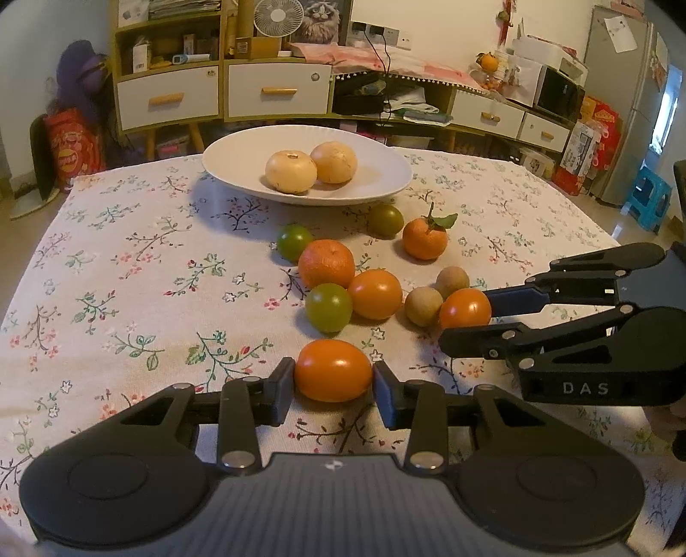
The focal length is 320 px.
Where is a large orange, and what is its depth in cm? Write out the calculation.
Position in the image: (325, 262)
Edge pixels: (298, 264), (354, 263)
Size in the image = sqrt((354 - 298)^2 + (264 - 263)^2) = 56 px
Actual size ≈ 3.7 cm
Distance from the camera = focal length * actual size / size in the image = 320 * 3.7 / 56 = 21.1 cm
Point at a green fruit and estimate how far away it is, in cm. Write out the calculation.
Position in the image: (329, 302)
Edge pixels: (305, 308), (352, 308)
Size in the image = 352 - 305 = 47 px
Actual size ≈ 2.8 cm
Distance from the camera = focal length * actual size / size in the image = 320 * 2.8 / 47 = 19.1 cm
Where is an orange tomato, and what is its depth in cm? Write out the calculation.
Position in the image: (332, 370)
Edge pixels: (332, 339), (332, 402)
Size in the image = 402 - 339 = 63 px
Actual size ≈ 2.9 cm
Distance from the camera = focal length * actual size / size in the image = 320 * 2.9 / 63 = 14.7 cm
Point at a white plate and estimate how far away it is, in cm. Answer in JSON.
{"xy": [236, 159], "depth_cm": 30.7}
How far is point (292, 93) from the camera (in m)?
0.949
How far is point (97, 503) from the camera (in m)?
0.037
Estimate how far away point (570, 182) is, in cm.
146.2
